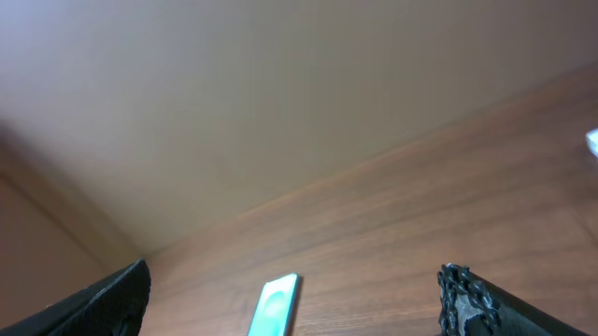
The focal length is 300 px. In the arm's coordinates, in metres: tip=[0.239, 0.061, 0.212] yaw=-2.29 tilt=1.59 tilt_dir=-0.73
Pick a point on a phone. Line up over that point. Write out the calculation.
Phone: pixel (271, 322)
Spot straight below the gripper: below the image
Error right in the image ≈ -0.183 m
Error up in the image ≈ 0.217 m
Image right, in the arm's axes = (cos(yaw), sin(yaw)) = (cos(-2.29), sin(-2.29)) = (-0.659, -0.752)
Image up, in the arm's axes = (-sin(yaw), cos(yaw)) = (0.752, -0.659)
Move = error right × image right + error up × image up = -0.183 × (-0.659, -0.752) + 0.217 × (0.752, -0.659) = (0.284, -0.005) m
New position = tip + move = (0.239, 0.061) + (0.284, -0.005) = (0.523, 0.056) m
Distance to move = √(0.284² + (-0.005)²) = 0.284 m
Lined up before moving (within 0.02 m)? 0.284 ≥ 0.02, so no
